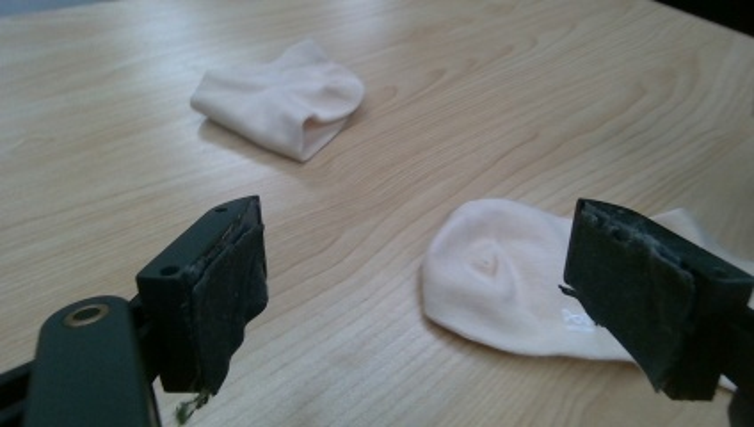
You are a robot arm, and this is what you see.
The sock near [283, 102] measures 7.7 centimetres across.
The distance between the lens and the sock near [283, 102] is 22.6 centimetres.
